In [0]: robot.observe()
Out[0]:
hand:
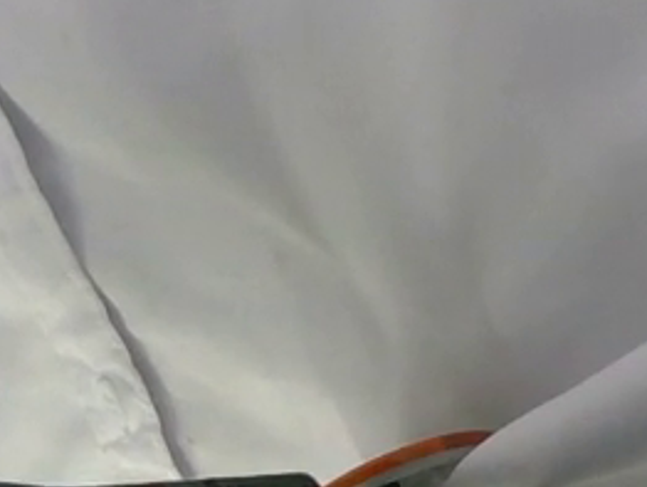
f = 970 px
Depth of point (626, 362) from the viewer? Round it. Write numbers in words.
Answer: Five inches
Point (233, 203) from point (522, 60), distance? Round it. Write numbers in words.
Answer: Three inches
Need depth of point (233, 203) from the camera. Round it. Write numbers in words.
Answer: Seven inches
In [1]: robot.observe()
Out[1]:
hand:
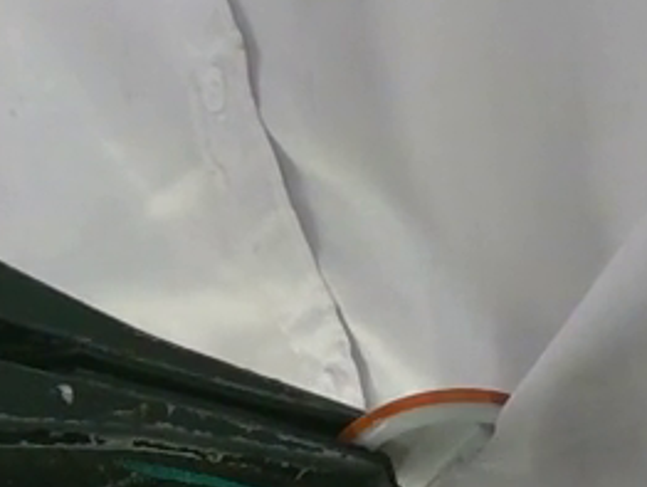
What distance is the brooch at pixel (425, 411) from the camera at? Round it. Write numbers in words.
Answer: Six inches
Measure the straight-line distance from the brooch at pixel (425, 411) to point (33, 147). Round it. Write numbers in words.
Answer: Nine inches
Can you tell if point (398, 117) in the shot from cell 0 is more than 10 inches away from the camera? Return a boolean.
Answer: False
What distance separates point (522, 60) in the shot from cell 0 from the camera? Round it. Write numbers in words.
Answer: Five inches
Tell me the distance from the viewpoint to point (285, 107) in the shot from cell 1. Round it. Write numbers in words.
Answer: Ten inches
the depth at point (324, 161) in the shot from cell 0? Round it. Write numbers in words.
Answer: Six inches
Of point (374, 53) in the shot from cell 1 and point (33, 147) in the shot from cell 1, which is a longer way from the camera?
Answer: Point (33, 147) in the shot from cell 1
